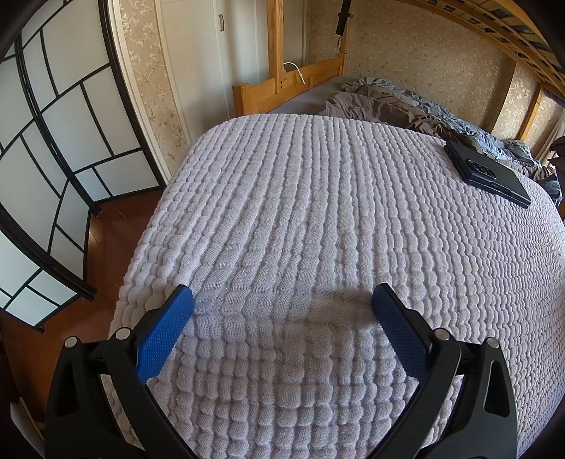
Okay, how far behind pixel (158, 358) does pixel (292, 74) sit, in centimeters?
95.8 centimeters

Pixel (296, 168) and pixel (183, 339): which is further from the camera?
pixel (296, 168)

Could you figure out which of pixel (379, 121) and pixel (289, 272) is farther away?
pixel (379, 121)

